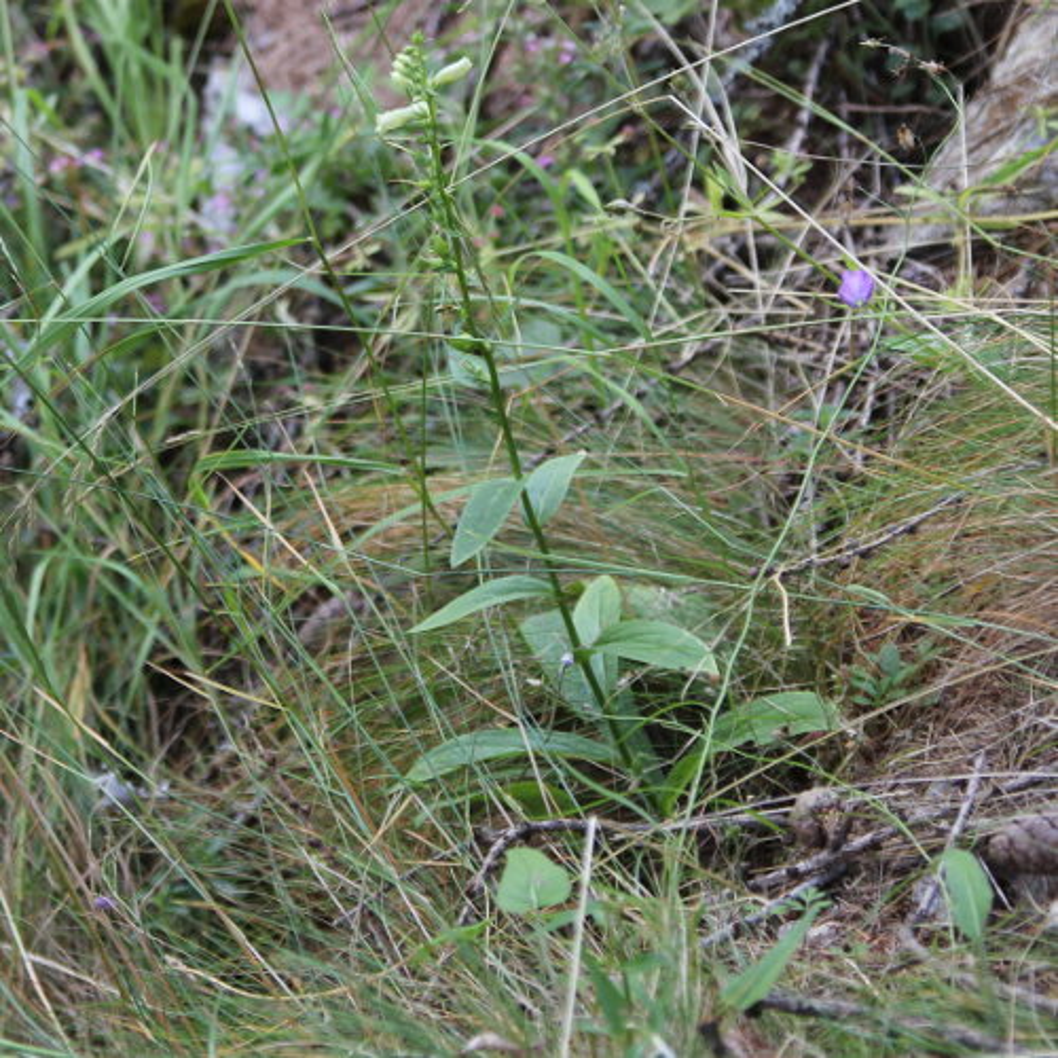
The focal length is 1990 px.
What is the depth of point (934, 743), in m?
1.336
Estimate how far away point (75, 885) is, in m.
1.471
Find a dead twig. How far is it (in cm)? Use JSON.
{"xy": [862, 544], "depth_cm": 144.7}
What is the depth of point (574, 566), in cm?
154.1
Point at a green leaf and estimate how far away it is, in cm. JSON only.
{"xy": [138, 284], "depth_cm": 139.1}
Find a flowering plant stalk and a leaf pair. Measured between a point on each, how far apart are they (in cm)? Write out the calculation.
Flowering plant stalk: pixel (472, 335), depth ≈ 128.3 cm
Leaf pair: pixel (504, 500), depth ≈ 130.3 cm
Gap in the image plane ≈ 10.8 cm
Depth gap = 130.3 - 128.3 = 2.0 cm
Distance = √(gap in the image plane² + depth gap²) = √(10.8² + 2.0²) = 11.0 cm
